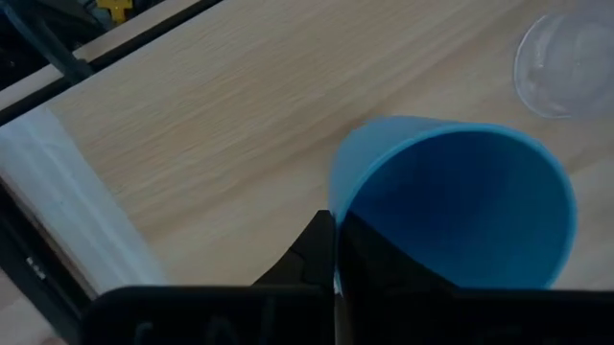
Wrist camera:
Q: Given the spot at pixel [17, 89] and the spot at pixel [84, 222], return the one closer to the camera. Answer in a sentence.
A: Depth-wise, of the spot at pixel [17, 89] and the spot at pixel [84, 222], the nearer is the spot at pixel [84, 222].
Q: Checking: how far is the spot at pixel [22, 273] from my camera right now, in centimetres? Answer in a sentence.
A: The z-distance from the camera to the spot at pixel [22, 273] is 17 cm.
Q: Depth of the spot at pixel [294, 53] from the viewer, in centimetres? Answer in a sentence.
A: The distance between the lens and the spot at pixel [294, 53] is 18 cm.
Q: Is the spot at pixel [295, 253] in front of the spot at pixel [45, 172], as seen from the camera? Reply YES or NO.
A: YES
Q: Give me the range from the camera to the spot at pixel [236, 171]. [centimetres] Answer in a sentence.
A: By my estimate, the spot at pixel [236, 171] is 20 cm from the camera.
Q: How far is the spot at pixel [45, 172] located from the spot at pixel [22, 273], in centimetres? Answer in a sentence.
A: The real-world distance between the spot at pixel [45, 172] and the spot at pixel [22, 273] is approximately 6 cm.
